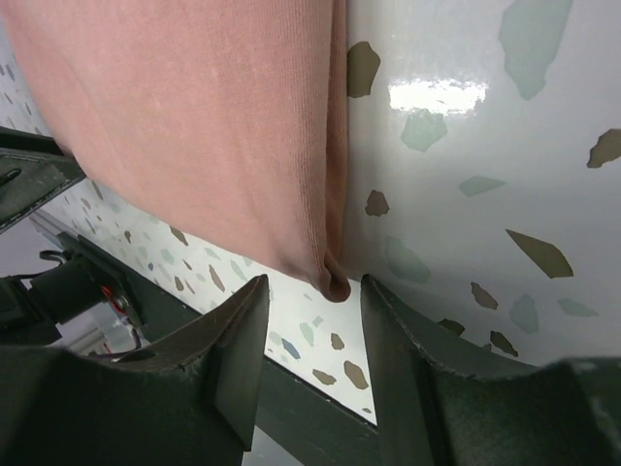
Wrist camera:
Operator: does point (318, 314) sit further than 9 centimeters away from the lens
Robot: yes
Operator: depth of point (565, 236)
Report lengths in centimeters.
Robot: about 9.2 centimeters
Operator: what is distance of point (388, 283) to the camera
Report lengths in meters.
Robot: about 0.142 meters
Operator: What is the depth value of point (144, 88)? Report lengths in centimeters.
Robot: about 13.7 centimeters
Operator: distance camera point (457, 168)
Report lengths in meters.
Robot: about 0.102 meters
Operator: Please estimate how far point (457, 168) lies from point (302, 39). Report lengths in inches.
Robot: about 2.0 inches
